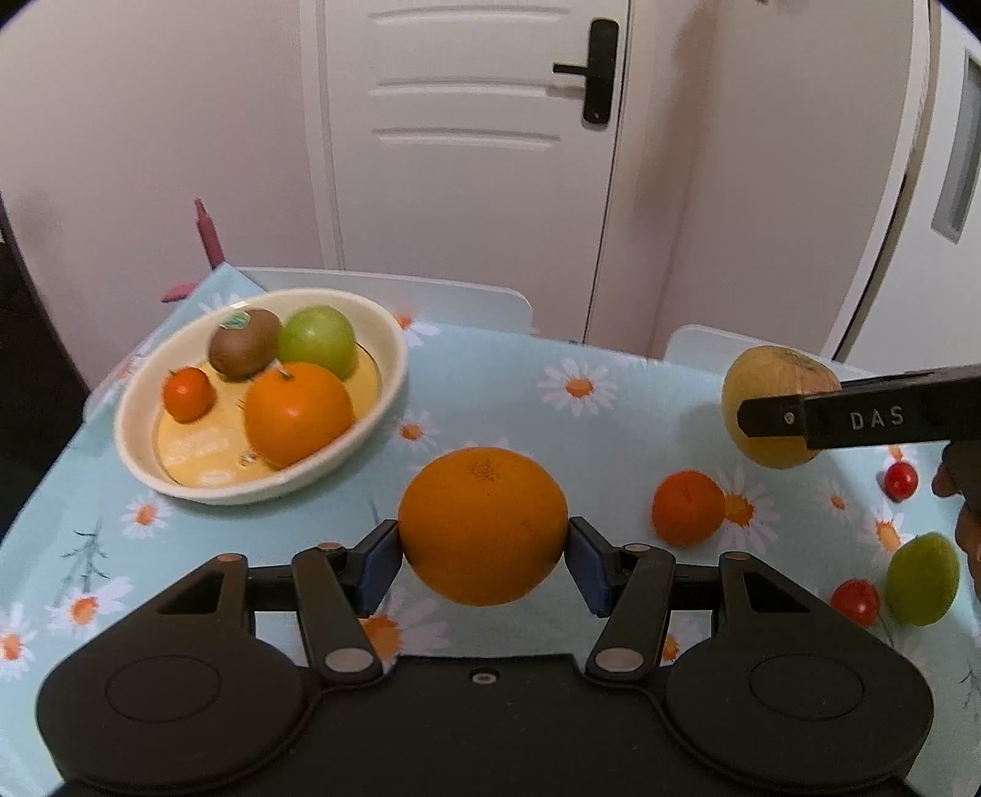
Q: If the image were flipped so that up becomes down, which side of the tangerine at (482, 515) would the cherry tomato at (856, 599) be on, right or left?
A: Right
Q: Listing the tangerine at (482, 515) and the cherry tomato at (856, 599) by position from left to right, someone accidentally reversed the order. Which ended up last, the cherry tomato at (856, 599) or the tangerine at (482, 515)?
A: The tangerine
